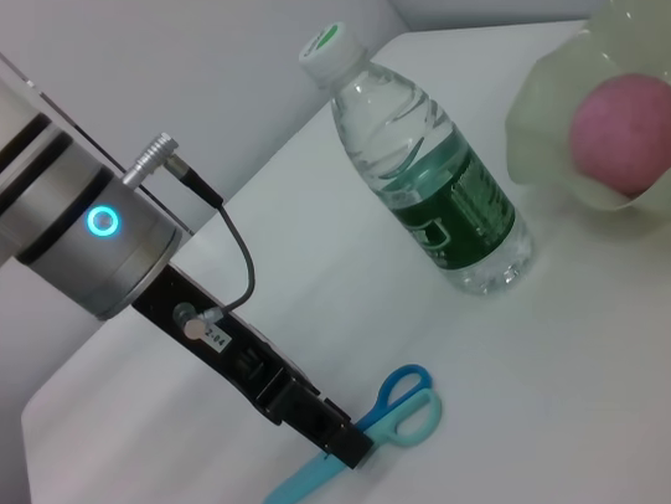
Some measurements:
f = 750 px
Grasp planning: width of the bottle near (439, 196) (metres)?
0.058
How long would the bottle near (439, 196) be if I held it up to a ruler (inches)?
7.1
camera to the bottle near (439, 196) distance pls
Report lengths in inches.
16.0
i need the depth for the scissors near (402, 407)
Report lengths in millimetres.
417
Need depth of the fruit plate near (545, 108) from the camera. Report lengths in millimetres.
476
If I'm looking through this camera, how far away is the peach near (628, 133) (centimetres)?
39.8
